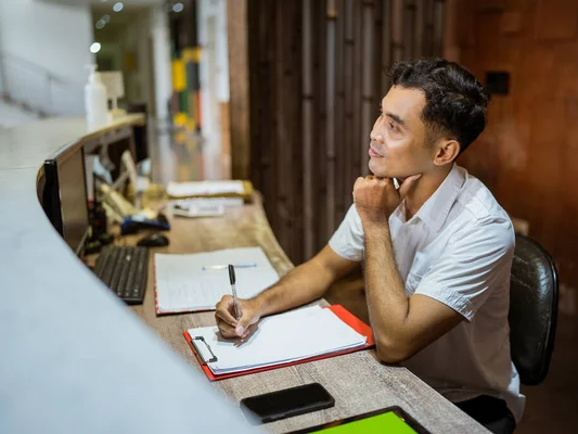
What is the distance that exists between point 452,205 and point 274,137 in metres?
2.21

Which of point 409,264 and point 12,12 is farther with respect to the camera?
point 12,12

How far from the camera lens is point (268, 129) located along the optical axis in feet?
11.1

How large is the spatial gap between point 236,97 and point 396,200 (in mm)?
2105

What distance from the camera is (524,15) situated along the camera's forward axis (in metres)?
2.91

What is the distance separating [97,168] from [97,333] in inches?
82.0

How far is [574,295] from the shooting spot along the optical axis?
2865mm

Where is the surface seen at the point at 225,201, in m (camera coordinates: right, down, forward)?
(-0.32, -0.08, 2.79)

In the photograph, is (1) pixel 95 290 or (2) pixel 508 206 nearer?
(1) pixel 95 290

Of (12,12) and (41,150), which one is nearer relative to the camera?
(41,150)

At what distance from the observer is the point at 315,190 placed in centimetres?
358

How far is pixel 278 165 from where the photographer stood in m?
3.47

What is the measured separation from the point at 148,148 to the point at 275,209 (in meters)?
0.98

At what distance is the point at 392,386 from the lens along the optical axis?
1.01m

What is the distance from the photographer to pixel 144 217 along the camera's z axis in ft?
7.62

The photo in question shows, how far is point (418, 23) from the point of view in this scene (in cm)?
344

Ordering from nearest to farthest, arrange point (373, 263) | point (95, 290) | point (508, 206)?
point (95, 290), point (373, 263), point (508, 206)

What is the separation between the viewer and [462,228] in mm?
1253

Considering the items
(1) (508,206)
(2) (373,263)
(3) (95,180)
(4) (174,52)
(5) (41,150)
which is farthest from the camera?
(4) (174,52)

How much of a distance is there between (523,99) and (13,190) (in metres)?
2.74

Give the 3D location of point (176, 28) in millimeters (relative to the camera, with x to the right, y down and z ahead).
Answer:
(-2799, -4669, 13685)

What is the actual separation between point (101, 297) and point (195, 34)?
12.7 m

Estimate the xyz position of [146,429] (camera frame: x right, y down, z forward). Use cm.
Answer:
(-9, 13, 35)
